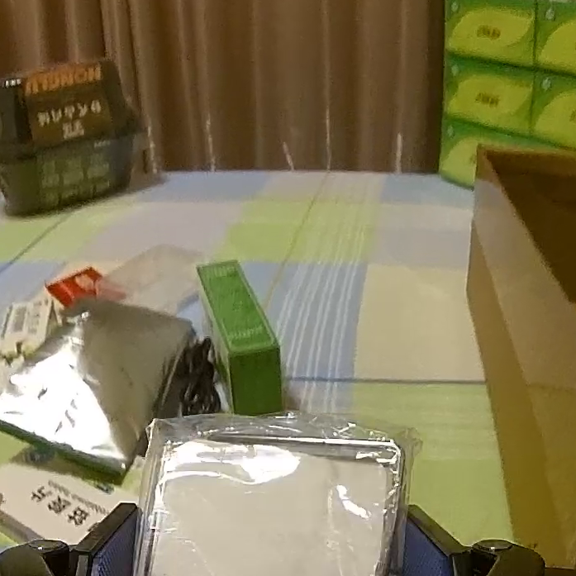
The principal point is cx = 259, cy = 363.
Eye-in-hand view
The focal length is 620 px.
Locate the silver packet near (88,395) in 3D relative to the camera. Output x, y, z in m, where the axes are x right, y up, z backward.
Answer: (-0.093, -0.013, -0.315)
